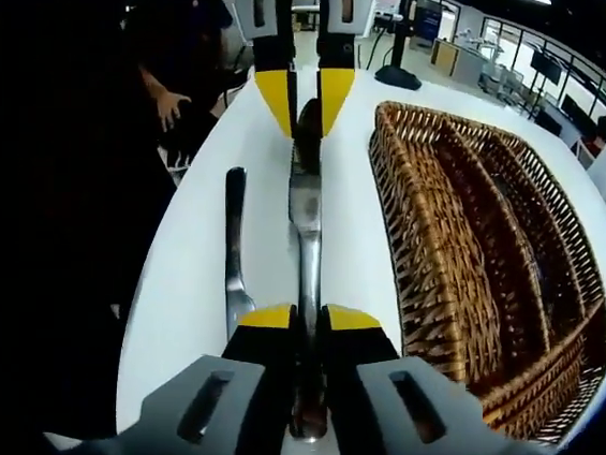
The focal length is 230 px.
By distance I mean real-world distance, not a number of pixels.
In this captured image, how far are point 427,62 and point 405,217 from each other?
19.362 feet

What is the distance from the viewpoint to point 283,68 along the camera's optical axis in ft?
0.355

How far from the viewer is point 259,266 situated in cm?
15.1

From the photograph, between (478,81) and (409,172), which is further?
(478,81)

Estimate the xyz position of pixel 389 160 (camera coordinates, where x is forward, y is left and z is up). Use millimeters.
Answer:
(162, -68, 51)

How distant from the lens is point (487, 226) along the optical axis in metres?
0.140

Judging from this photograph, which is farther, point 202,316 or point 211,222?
point 211,222

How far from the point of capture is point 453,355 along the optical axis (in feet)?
0.233

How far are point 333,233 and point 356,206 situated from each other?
3.4 centimetres

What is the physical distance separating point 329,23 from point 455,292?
0.193 meters

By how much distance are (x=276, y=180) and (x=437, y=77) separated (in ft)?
14.765

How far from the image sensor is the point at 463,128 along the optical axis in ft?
0.653

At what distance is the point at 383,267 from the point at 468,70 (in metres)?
5.244

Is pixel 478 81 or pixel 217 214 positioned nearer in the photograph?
pixel 217 214

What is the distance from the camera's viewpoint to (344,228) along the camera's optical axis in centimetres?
16.9

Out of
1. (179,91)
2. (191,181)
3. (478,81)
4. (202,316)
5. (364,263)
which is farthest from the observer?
(478,81)

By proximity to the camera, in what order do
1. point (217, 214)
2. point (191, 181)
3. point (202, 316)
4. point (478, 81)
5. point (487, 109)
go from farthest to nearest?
point (478, 81), point (487, 109), point (191, 181), point (217, 214), point (202, 316)

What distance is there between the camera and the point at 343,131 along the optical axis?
0.247 metres

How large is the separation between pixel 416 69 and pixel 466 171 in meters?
4.529

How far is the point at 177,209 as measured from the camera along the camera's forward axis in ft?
0.582

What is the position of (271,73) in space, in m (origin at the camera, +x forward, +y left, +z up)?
(0.110, 0.019, 0.090)

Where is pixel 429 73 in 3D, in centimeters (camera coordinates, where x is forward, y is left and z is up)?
(302.2, -239.4, 283.2)

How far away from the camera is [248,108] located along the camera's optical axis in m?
0.282
